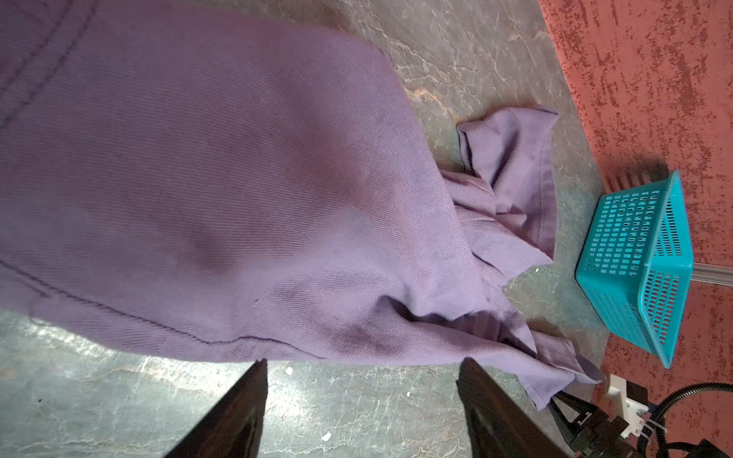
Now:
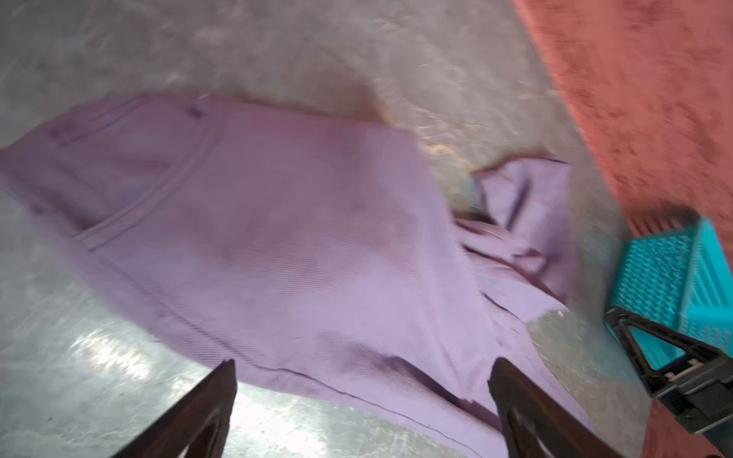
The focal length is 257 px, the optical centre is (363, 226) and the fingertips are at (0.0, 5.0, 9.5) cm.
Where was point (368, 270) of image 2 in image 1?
[336, 222]
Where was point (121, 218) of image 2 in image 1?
out of view
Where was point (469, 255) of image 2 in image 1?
[454, 205]
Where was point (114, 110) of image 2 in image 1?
out of view
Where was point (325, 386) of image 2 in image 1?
[301, 351]
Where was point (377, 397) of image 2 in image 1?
[359, 361]
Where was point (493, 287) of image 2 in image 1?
[477, 242]
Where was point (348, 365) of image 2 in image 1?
[324, 325]
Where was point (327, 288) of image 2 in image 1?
[285, 246]
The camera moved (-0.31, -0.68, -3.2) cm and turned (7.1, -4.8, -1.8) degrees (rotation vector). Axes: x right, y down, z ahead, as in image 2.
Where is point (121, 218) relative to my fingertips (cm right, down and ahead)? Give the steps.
In image 1: out of view, so can't triangulate
Depth: about 15.4 cm
Right of the camera = (x - centre x) * depth / focal length = (121 - 363) * 15.4 / 257 = -14.5 cm
Down from the camera = (y - centre y) * depth / focal length = (218 - 226) * 15.4 / 257 = -0.5 cm
From the fingertips = (right, down, depth) - fingertips = (-14.5, -0.5, 15.4) - (0.0, 5.0, 9.5) = (-14.5, -5.5, 5.9) cm
Would the fingertips close on that exact spot? no
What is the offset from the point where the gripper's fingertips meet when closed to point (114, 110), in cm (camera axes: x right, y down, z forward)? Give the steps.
In image 1: out of view, so can't triangulate
Depth: about 17.3 cm
Right of the camera: about -16.8 cm
Down from the camera: about -7.4 cm
From the fingertips = (right, down, depth) - fingertips = (-16.8, -7.4, 17.3) - (0.0, 5.0, 9.5) = (-16.8, -12.4, 7.8) cm
Would the fingertips close on that exact spot? no
